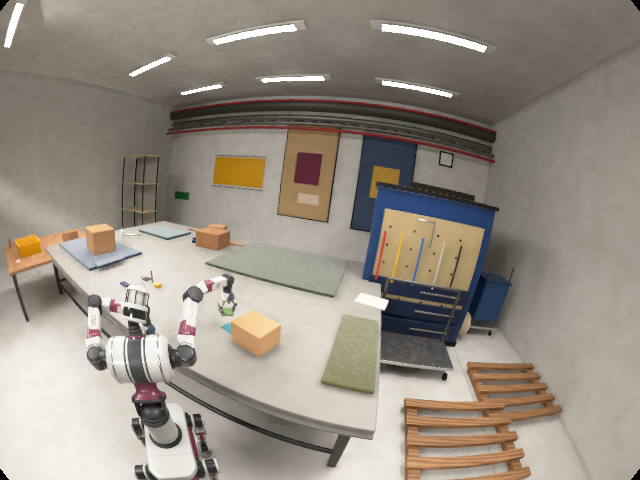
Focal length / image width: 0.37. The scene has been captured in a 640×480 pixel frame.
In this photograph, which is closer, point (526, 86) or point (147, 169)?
point (526, 86)

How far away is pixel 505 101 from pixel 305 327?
5087mm

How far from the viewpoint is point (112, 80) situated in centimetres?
320.9

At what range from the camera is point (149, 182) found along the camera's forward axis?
17.075ft

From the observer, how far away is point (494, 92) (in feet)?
9.411

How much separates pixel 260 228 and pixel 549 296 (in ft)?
21.267

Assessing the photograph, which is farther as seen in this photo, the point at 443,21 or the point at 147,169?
the point at 147,169

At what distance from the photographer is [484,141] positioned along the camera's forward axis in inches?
177.92

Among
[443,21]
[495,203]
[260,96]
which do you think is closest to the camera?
[443,21]

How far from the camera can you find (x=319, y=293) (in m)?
2.333

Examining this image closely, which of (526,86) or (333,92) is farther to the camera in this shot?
(333,92)

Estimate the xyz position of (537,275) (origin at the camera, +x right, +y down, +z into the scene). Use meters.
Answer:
(3.280, 0.535, 2.479)

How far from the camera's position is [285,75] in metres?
4.137

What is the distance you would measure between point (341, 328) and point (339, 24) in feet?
11.995

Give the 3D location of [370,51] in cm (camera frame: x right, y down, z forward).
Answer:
(80.3, -299.6, 287.4)

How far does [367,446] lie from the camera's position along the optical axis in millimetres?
1358

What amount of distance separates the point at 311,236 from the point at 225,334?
463.2cm

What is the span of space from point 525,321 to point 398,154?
4354 millimetres

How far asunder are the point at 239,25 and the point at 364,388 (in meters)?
4.387

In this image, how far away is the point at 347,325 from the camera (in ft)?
5.884

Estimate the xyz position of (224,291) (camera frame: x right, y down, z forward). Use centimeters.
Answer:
(-62.8, 33.8, 144.7)

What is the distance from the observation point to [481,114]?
3.981m

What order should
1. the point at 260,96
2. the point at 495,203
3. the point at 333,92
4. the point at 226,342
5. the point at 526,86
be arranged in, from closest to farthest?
the point at 226,342
the point at 526,86
the point at 495,203
the point at 333,92
the point at 260,96
